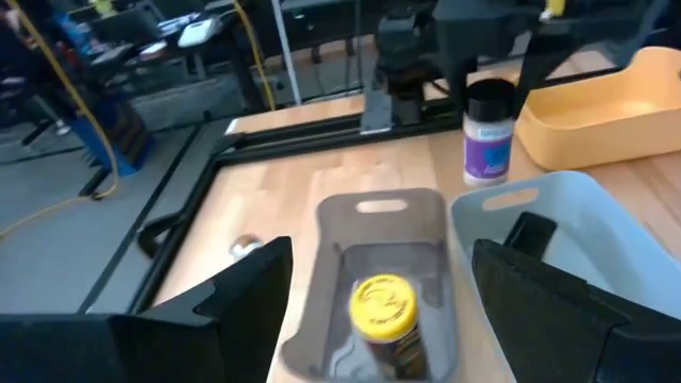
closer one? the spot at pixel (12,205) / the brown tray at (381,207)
The brown tray at (381,207)
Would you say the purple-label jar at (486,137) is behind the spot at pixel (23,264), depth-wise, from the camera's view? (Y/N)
N
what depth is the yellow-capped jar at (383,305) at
25.0cm
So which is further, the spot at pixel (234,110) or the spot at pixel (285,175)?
The spot at pixel (234,110)
